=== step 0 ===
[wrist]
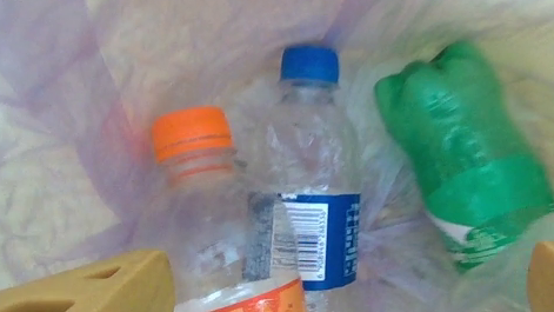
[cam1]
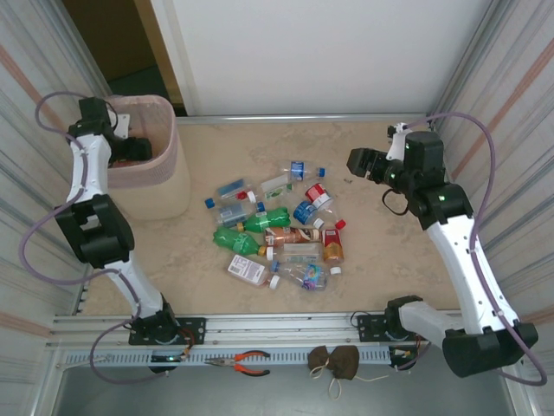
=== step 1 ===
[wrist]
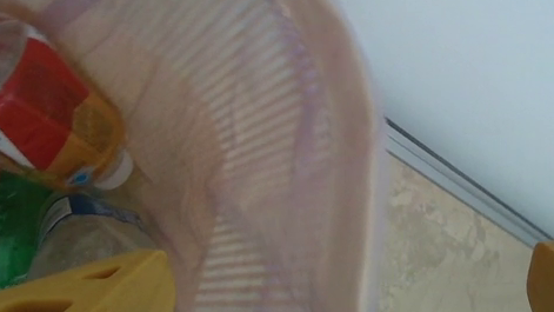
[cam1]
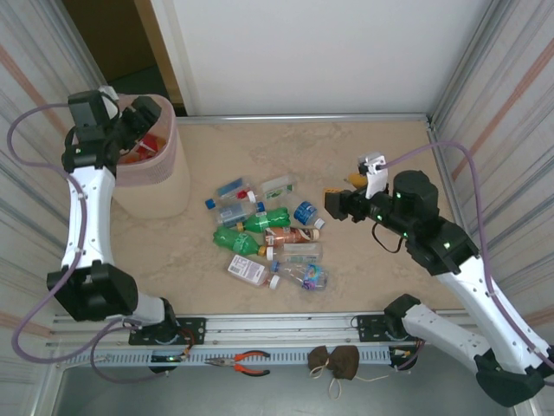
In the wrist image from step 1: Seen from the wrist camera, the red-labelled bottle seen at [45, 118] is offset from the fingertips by 141 millimeters left.
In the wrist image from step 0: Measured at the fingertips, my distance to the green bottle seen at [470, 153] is 136 millimeters.
